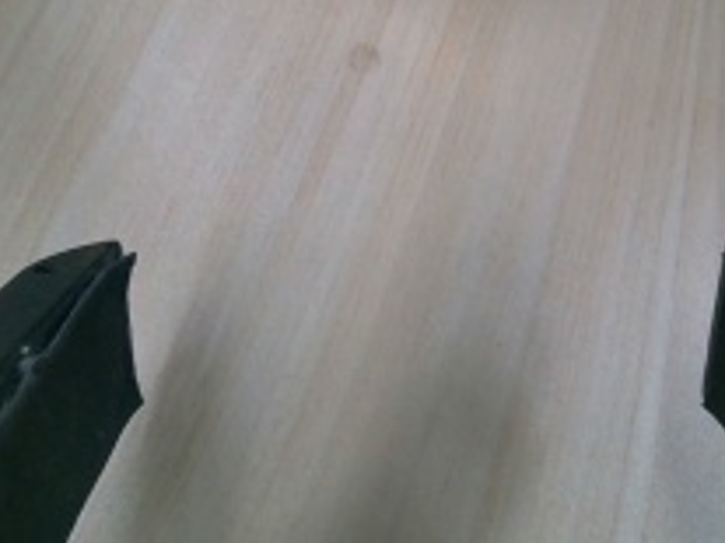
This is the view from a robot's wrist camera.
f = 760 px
Q1. Which one's nearer, the spot at column 78, row 359 or the spot at column 124, row 495?
[A] the spot at column 124, row 495 [B] the spot at column 78, row 359
A1. B

Q2. What's the camera's distance to the spot at column 12, row 194?
[A] 57.8 centimetres [B] 27.1 centimetres [C] 12.7 centimetres [D] 123.5 centimetres
A2. C

Q3. Compared with the spot at column 180, row 429, is the spot at column 387, row 68 farther from the camera?
[A] Yes [B] No
A3. A

Q4. If I'm looking through this camera, how far away is the spot at column 457, row 239?
[A] 7.2 centimetres [B] 13.4 centimetres
A4. B

